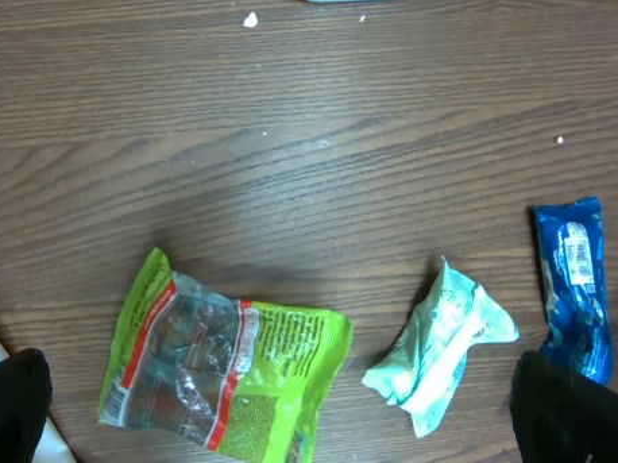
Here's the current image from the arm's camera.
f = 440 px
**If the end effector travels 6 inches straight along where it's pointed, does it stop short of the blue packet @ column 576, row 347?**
yep

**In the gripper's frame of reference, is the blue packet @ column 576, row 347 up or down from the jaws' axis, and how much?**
down 6.6 inches

